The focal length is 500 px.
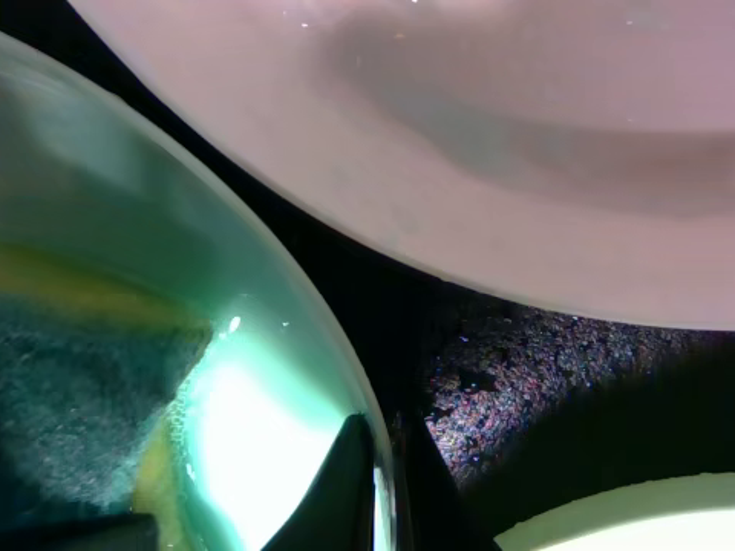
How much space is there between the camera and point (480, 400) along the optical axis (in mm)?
102

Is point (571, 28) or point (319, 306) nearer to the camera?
point (571, 28)

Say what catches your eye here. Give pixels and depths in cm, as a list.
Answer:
- sponge (31,398): 8.2 cm

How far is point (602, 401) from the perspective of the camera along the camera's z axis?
0.099 m

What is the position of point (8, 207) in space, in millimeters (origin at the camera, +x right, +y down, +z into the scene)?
(-74, -14, 103)

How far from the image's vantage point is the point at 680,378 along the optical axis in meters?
0.095

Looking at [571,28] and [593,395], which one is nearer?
[571,28]

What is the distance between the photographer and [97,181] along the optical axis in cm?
9.9

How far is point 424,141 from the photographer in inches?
3.28

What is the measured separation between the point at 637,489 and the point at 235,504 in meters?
0.090

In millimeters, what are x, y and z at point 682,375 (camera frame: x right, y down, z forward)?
(61, 19, 95)

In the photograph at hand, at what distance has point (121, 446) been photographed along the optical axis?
0.094 meters

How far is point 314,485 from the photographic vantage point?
0.068 meters

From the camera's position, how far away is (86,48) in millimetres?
90

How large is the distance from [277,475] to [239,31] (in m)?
0.092

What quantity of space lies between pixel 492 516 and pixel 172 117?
0.349 ft
